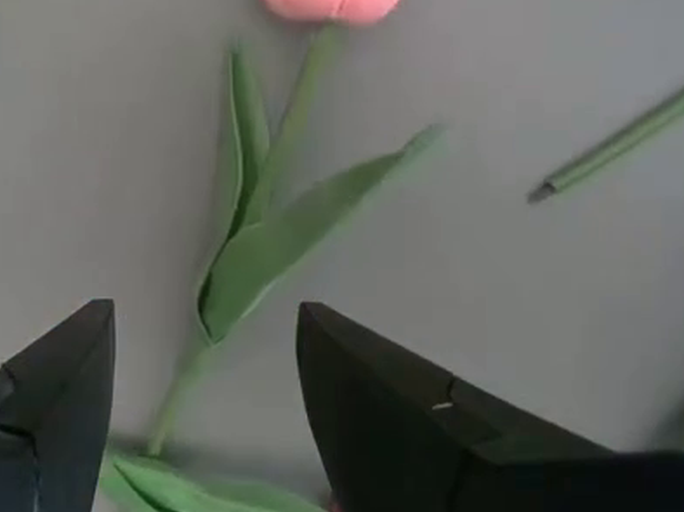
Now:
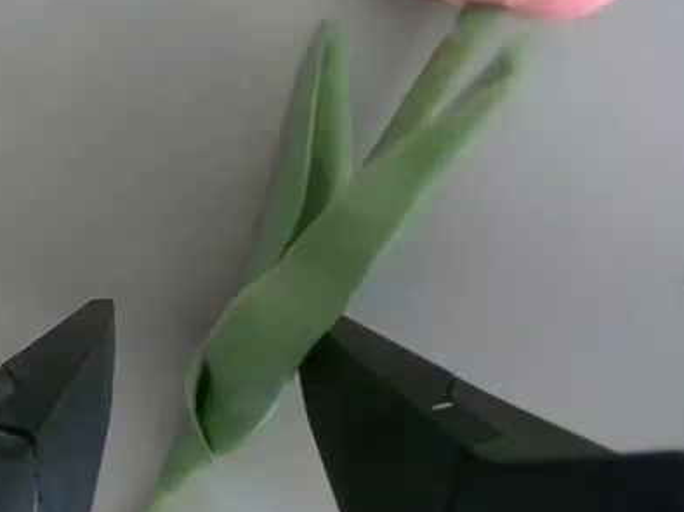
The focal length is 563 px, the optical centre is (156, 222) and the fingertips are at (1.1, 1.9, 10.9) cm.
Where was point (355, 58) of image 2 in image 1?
[253, 54]
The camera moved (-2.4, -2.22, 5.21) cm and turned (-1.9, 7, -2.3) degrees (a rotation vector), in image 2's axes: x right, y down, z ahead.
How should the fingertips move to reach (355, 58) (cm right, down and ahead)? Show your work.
In image 1: (253, 54)
Lens distortion: small
Corrected for the turn = (253, 54) rotated by (1.9, -7, 2.3) degrees = (191, 39)
Shift in x = 191 - 355 = -164 px
Pixels from centre = 191 - 156 = 35 px
Depth = (focal length * move right - pixels from centre * move ahead) / shift = (563 * (-2.4) - 35 * 5.21) / (-164) = (-1351.2 - 182.35) / (-164) = -1533.55 / (-164) = 9.4 cm
Right of the camera = (x - centre x) * depth / focal length = (355 - 156) * 9.4 / 563 = 3.3 cm
Down from the camera = (y - centre y) * depth / focal length = (58 - 222) * 9.4 / 563 = -2.7 cm
Offset = (right, down, depth) - fingertips = (3.3, -2.7, 9.4) - (1.1, 1.9, 10.9) = (2.2, -4.6, -1.5) cm
Would the fingertips close on that exact spot? no
